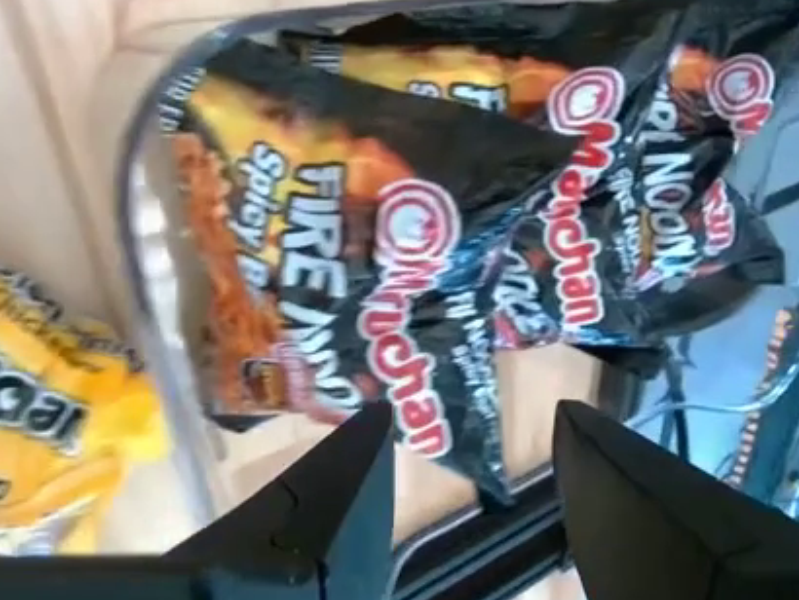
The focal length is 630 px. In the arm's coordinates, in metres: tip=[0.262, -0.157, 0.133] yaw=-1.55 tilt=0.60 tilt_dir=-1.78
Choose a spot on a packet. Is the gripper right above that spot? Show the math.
Packet: at (359, 197)
Where the gripper would land: (315, 281)
Offset right in the picture ~ 0.012 m
Offset up in the picture ~ 0.021 m
Picture right, in the arm's axes = (cos(yaw), sin(yaw)) = (cos(-1.55), sin(-1.55)) = (0.021, -1.000)
Picture up, in the arm's axes = (-sin(yaw), cos(yaw)) = (1.000, 0.021)
Move = offset right * picture right + offset up * picture up = 0.012 * (0.021, -1.000) + 0.021 * (1.000, 0.021) = (0.021, -0.012) m
Target = tip + move = (0.262, -0.157) + (0.021, -0.012) = (0.283, -0.169) m
Length of the move = sqrt(0.021**2 + (-0.012)**2) = 0.024 m
Lined up (within 0.02 m)? 0.024 >= 0.02, so no
